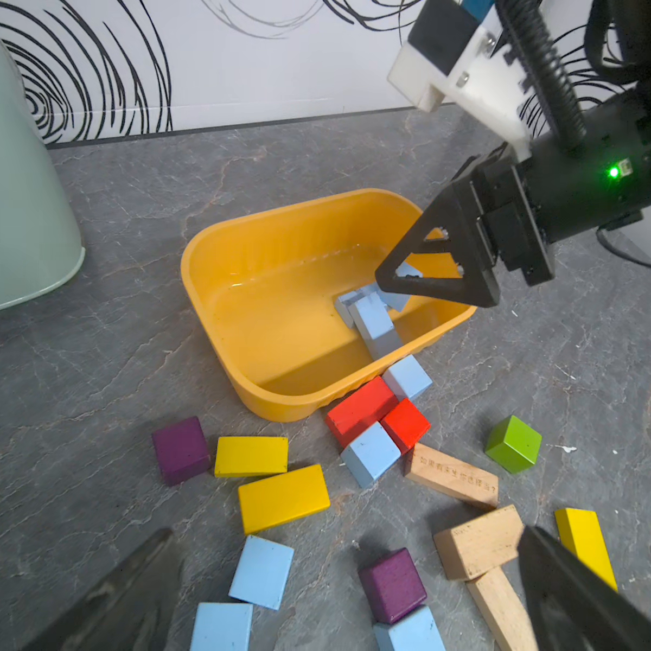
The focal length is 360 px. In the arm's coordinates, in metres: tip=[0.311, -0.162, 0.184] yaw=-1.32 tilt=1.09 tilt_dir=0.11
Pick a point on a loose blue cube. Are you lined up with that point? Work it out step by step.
Loose blue cube: pixel (262, 573)
Spot straight below the gripper: (281, 570)
Gap right in the image ≈ -0.011 m
Gap up in the image ≈ -0.001 m
Image right, in the arm's axes = (cos(yaw), sin(yaw)) = (cos(-1.32), sin(-1.32)) = (0.248, -0.969)
Image up, in the arm's axes = (-sin(yaw), cos(yaw)) = (0.969, 0.248)
Move = gap right * image right + gap up * image up = -0.011 * (0.248, -0.969) + (-0.001) * (0.969, 0.248) = (-0.004, 0.010) m
Target = tip + move = (0.311, -0.162) + (-0.004, 0.010) = (0.307, -0.152) m
Distance to move = sqrt((-0.004)^2 + 0.010^2) = 0.011 m
Lined up (within 0.02 m)? 0.011 < 0.02, so yes
